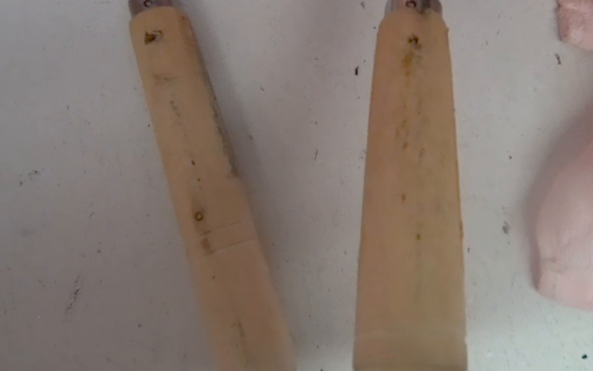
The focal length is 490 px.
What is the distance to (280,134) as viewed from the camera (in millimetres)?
187

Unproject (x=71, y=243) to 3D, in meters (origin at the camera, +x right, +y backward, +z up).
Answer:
(-0.077, -0.200, -0.018)

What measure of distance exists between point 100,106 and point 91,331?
7.6 centimetres

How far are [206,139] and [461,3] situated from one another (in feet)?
0.347

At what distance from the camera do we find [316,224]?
0.182 m

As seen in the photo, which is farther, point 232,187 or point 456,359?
point 232,187

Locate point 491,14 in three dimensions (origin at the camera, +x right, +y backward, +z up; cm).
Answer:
(7.6, -17.4, 6.3)

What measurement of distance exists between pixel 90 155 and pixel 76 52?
3.8 cm

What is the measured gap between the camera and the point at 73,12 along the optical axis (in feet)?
0.678

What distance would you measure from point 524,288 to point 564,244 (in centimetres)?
2.1

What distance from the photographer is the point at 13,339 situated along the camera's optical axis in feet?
0.662

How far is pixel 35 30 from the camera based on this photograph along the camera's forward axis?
209mm

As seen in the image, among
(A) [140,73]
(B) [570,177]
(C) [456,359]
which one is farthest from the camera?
(A) [140,73]

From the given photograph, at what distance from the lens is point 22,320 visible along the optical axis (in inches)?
7.94

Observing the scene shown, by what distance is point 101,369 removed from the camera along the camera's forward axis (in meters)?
0.195

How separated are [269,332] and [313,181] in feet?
0.166

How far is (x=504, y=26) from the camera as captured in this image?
173 mm

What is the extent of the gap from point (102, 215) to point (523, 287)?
0.511 feet

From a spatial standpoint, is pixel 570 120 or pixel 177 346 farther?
pixel 177 346

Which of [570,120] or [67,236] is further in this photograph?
[67,236]

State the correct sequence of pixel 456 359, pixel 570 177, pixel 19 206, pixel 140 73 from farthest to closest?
pixel 19 206
pixel 140 73
pixel 570 177
pixel 456 359

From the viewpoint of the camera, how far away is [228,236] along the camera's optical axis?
0.548 ft

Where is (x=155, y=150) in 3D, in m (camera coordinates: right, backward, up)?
(-0.049, -0.196, 0.013)
